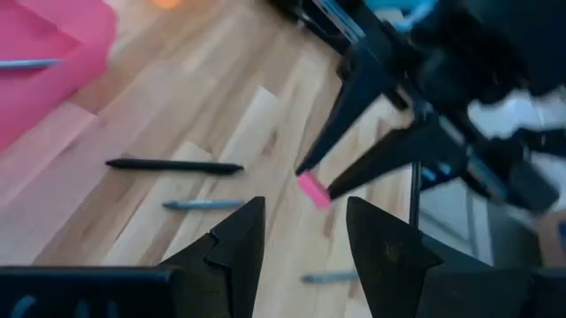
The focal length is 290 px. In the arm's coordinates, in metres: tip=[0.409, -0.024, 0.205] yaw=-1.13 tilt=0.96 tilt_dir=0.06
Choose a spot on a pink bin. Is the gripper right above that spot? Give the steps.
Pink bin: pixel (51, 29)
Where the gripper would land: (190, 278)
Error right in the picture ≈ -0.192 m
Error up in the picture ≈ 0.242 m
Picture right, in the arm's axes = (cos(yaw), sin(yaw)) = (cos(-1.13), sin(-1.13)) = (0.427, -0.904)
Picture up, in the arm's axes = (-sin(yaw), cos(yaw)) = (0.904, 0.427)
Move = error right × picture right + error up × picture up = -0.192 × (0.427, -0.904) + 0.242 × (0.904, 0.427) = (0.137, 0.277) m
Target = tip + move = (0.409, -0.024) + (0.137, 0.277) = (0.546, 0.253) m
Length of the move = √(0.137² + 0.277²) = 0.309 m
Lined up (within 0.02 m)? 0.309 ≥ 0.02, so no
